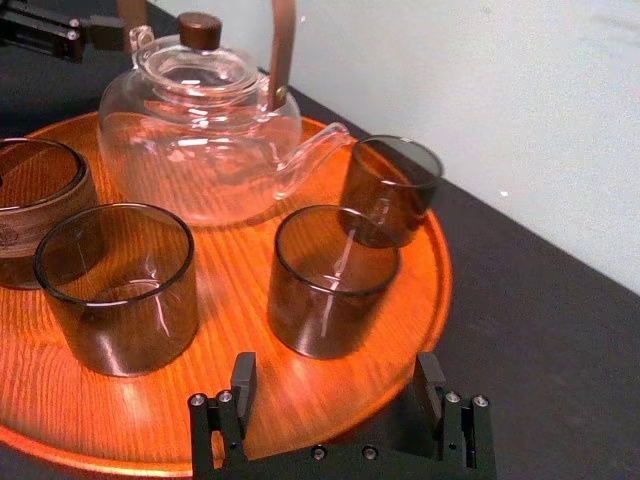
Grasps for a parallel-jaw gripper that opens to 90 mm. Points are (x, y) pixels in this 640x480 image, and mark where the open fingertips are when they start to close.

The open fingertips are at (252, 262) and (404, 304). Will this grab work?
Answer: Yes

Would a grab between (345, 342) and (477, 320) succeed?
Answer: No

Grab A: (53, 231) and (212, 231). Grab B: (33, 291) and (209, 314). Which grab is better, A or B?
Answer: B

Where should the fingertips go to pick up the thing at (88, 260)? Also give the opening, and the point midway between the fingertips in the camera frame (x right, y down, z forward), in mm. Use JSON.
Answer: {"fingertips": [[23, 315], [215, 270]], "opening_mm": 87, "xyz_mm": [-96, 22, 194]}

